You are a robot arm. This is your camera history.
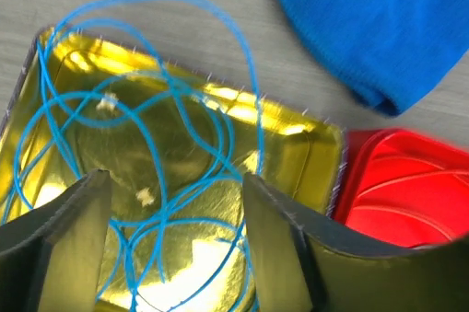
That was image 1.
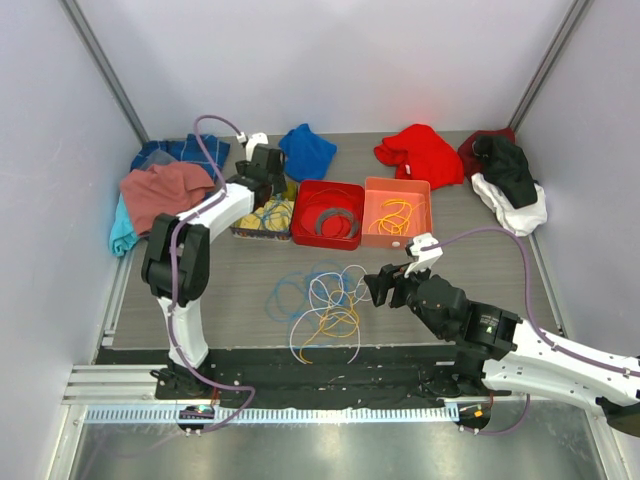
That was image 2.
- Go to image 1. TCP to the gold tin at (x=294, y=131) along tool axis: 6.8 cm.
